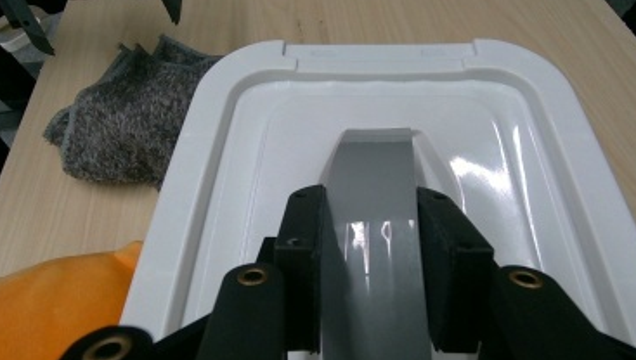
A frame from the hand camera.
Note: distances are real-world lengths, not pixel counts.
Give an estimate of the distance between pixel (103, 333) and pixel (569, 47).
Around 45.2 centimetres.

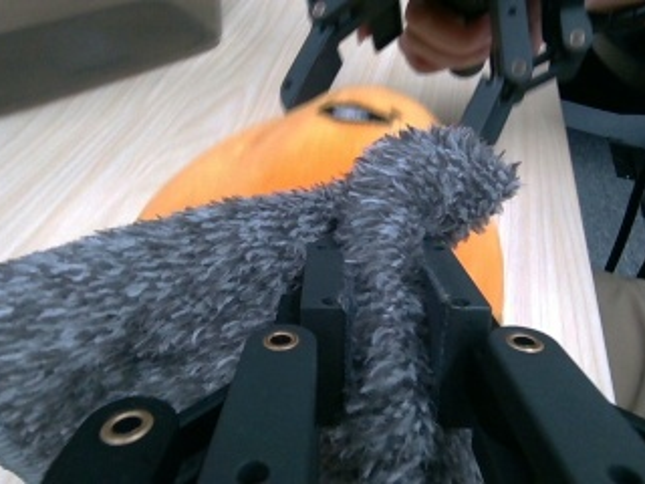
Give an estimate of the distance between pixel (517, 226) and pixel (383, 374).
Around 20.1 centimetres.

